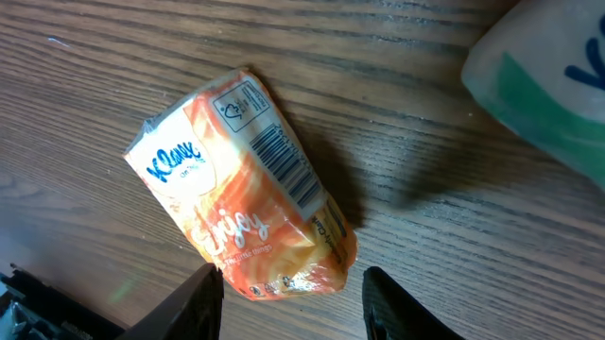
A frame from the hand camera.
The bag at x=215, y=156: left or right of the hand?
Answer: Left.
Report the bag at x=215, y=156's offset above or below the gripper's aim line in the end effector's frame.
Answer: Up by 3.7 centimetres.
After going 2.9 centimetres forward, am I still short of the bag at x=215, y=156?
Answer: No.
